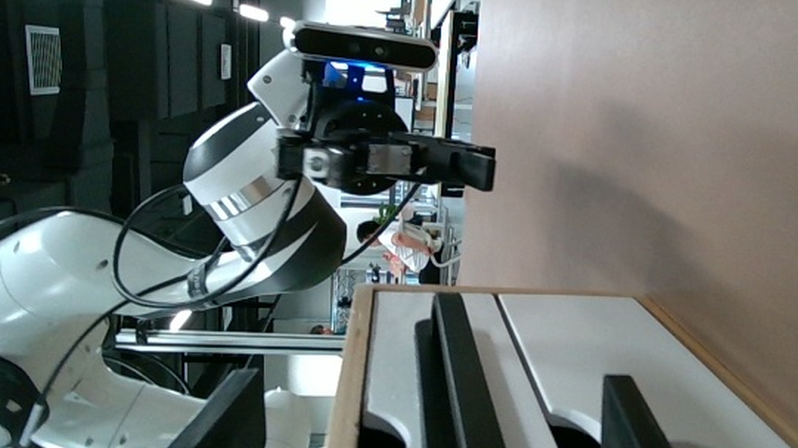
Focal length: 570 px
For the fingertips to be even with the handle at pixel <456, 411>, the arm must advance 2 centimetres.
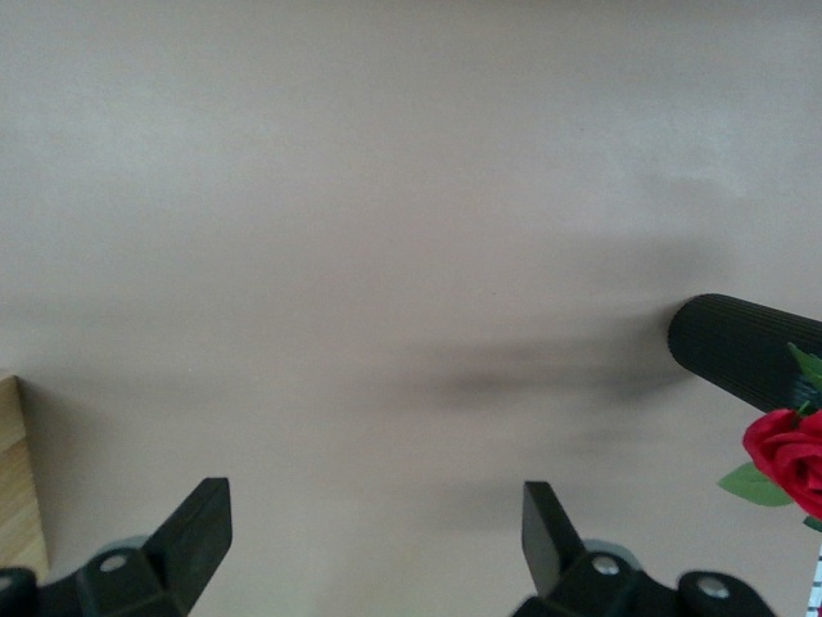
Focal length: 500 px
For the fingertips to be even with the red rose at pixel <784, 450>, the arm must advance 7 centimetres.
